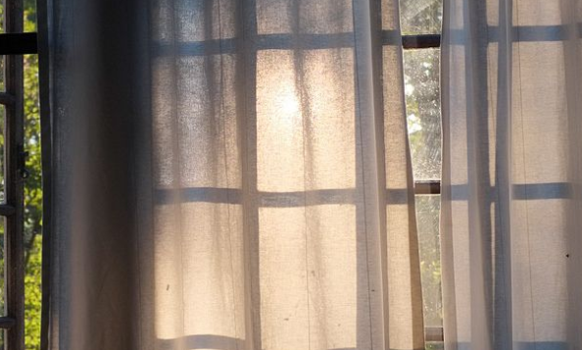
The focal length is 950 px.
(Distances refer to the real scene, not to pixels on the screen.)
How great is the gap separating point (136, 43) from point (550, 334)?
48.7 inches

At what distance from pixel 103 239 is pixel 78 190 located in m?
0.14

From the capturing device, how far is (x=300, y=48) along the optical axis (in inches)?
92.5

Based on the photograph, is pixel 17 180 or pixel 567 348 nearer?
pixel 567 348

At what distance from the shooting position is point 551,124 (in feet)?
7.54

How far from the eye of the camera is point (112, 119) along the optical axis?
243 centimetres

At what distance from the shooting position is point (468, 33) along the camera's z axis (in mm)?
2305

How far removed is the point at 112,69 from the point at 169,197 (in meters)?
0.37

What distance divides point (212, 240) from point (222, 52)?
0.48m

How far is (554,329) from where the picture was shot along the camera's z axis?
2269mm

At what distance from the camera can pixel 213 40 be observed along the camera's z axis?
7.87 ft

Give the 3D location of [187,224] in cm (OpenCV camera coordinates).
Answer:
(-26, 12, 239)

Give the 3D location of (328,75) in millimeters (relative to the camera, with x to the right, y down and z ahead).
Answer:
(92, -243, 2338)

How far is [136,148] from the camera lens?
242 centimetres

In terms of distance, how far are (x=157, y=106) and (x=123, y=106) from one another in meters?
0.09

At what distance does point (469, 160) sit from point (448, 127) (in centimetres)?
9

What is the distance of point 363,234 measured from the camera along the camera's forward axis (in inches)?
91.3

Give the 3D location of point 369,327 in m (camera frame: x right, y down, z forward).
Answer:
(0.19, 0.37, 2.30)

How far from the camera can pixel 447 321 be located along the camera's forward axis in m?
2.30
